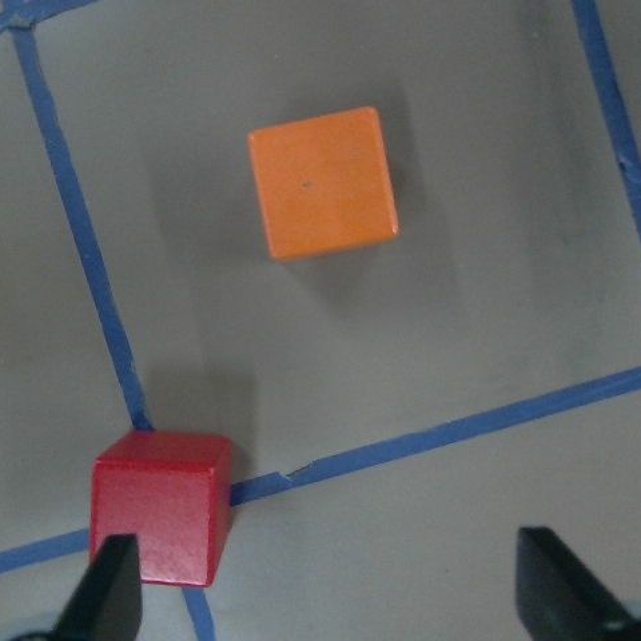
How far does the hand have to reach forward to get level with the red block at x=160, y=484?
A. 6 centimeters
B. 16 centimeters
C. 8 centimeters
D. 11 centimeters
C.
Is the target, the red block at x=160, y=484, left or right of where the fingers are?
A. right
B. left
B.
